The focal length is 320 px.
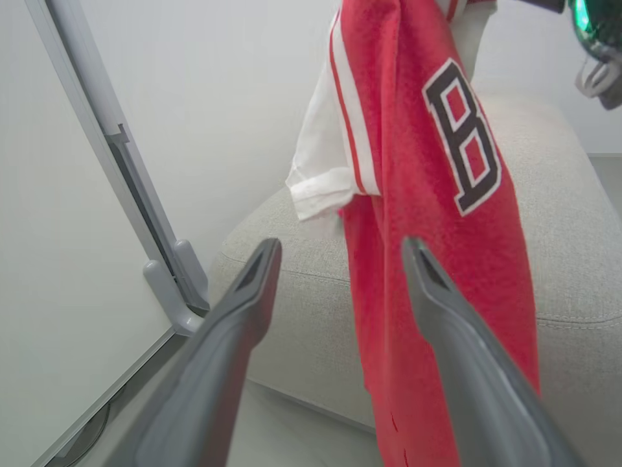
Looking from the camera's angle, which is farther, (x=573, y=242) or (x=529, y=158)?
(x=529, y=158)

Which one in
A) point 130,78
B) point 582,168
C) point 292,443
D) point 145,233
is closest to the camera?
point 582,168

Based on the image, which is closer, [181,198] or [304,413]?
[304,413]

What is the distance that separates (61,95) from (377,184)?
0.594 m

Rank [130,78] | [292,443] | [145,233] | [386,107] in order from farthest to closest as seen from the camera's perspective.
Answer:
[145,233] → [130,78] → [292,443] → [386,107]

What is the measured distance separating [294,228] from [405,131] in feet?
1.039

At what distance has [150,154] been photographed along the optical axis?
0.654 m

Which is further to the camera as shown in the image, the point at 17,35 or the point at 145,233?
the point at 145,233

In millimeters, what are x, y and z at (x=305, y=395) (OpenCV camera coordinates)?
(-7, 233, 464)

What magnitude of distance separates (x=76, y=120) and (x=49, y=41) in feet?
0.385

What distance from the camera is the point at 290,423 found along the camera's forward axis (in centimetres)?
57.8

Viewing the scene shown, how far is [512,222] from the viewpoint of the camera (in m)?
0.135

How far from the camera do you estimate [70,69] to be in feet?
1.715

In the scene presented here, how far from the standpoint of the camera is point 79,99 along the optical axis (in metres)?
0.541

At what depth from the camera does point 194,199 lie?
0.756 meters

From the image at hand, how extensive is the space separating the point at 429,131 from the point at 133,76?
651mm

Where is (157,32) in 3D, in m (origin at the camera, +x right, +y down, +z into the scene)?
(-0.298, -0.392, 0.629)

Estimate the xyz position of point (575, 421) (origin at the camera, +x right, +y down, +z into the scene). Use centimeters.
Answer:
(23.4, 16.8, 25.0)

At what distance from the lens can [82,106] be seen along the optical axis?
545 millimetres

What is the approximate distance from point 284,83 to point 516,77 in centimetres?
85.5

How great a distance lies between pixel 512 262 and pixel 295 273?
28.1cm

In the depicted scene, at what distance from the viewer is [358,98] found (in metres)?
0.142

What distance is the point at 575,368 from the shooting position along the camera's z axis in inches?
9.44
